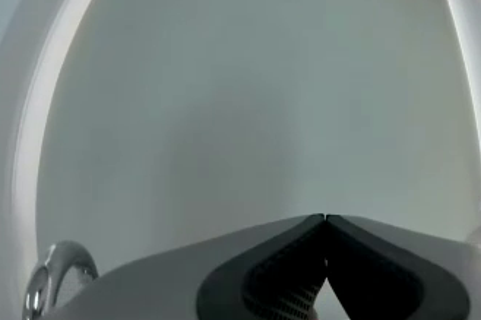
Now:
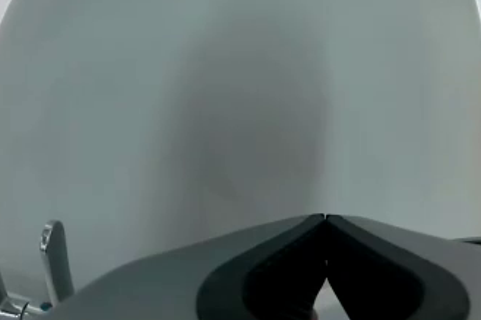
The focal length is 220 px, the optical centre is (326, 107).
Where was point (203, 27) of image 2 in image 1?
[215, 144]
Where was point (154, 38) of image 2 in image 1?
[179, 159]
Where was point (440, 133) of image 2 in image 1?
[420, 192]
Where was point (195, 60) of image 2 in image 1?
[212, 173]
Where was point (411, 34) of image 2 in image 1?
[392, 107]
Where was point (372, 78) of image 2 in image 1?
[354, 160]
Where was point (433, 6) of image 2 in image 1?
[415, 69]
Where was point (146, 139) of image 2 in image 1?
[185, 235]
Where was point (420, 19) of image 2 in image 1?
[401, 89]
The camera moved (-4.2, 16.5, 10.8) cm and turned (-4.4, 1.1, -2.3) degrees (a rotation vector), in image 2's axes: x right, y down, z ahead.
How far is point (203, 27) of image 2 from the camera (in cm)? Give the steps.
Match in image 1: (215, 144)
Lens distortion: too large to triangulate
Estimated depth ≈ 31.7 cm
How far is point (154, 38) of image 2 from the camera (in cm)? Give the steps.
Match in image 1: (179, 159)
Lens distortion: too large to triangulate
Estimated depth ≈ 27.5 cm
